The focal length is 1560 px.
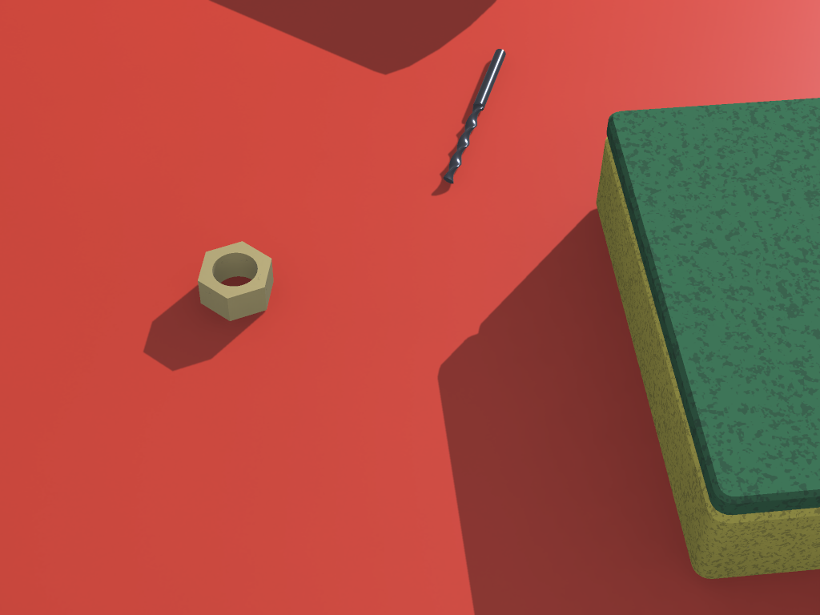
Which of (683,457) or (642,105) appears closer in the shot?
(683,457)

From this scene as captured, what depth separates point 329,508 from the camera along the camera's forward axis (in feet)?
1.10

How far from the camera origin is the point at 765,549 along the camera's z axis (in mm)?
318

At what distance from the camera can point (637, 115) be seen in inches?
14.72

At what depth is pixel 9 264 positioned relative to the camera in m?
0.38

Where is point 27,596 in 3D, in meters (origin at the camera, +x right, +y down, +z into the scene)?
(-0.079, 0.060, 0.322)

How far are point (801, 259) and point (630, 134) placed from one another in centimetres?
5.2

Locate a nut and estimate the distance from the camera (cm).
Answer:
(234,266), 37.7 cm

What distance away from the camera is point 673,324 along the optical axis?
0.33 meters

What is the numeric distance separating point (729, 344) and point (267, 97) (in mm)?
156

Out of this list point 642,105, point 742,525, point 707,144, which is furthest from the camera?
point 642,105

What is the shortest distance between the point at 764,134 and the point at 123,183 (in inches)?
6.33

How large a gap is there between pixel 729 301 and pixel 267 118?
0.470ft

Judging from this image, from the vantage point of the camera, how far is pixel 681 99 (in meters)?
0.42

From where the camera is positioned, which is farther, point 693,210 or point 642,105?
point 642,105

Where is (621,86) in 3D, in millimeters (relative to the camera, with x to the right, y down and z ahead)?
(58, -60, 428)

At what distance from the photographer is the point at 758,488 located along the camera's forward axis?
0.30 meters

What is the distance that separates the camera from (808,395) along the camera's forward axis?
32.0 centimetres
